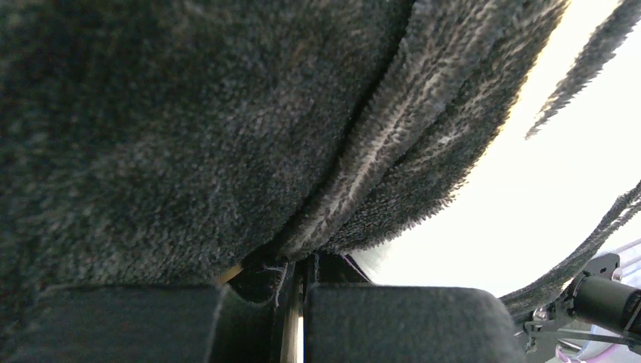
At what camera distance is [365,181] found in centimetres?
8.0

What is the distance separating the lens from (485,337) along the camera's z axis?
3.1 centimetres

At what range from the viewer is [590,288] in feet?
1.370

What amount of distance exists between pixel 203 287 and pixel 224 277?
0.058 metres

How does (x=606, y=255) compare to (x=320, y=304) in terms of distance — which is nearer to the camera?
(x=320, y=304)

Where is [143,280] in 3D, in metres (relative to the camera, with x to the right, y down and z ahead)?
(-0.039, 0.021, 0.070)

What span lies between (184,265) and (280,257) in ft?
0.090

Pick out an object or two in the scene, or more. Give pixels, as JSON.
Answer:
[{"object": "bright pillow", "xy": [544, 189]}]

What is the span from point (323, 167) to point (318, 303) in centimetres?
5.0

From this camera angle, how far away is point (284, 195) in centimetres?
8.0

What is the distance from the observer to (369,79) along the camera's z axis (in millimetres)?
67

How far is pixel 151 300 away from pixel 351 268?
0.063m

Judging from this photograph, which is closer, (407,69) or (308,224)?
(407,69)

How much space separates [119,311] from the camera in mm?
32

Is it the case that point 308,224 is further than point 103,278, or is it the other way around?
point 308,224

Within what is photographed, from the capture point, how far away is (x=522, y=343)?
41.6 cm

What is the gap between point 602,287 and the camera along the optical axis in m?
0.412

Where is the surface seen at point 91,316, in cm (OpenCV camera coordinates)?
(-2.3, 1.3, 3.1)
